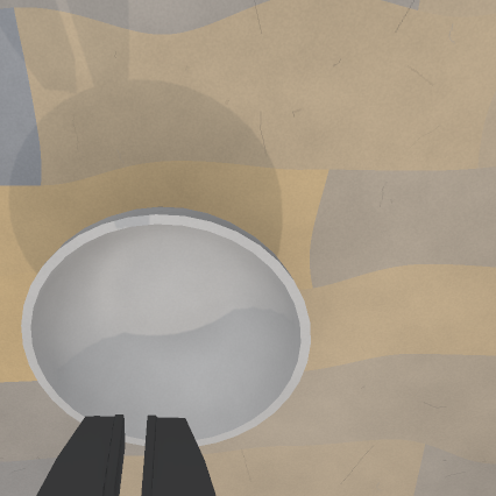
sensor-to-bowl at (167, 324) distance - 20.9 centimetres
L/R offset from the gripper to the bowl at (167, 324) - Right: 0.6 centimetres
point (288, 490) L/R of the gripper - Right
